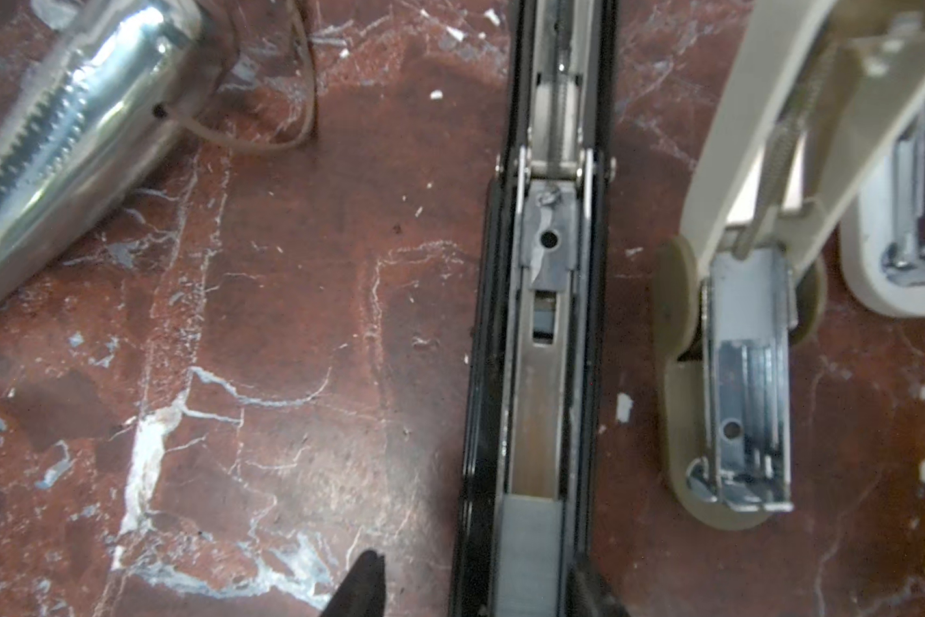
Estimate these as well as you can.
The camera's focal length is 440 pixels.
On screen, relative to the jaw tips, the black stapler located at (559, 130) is higher.
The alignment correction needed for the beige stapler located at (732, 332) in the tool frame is 5.8 centimeters to the right and 4.3 centimeters up.
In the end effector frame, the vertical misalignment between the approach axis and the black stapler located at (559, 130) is 7.9 centimeters up.
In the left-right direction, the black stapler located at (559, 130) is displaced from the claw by 2.2 centimeters to the right.
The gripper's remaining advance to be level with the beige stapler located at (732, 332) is 2.1 centimeters.
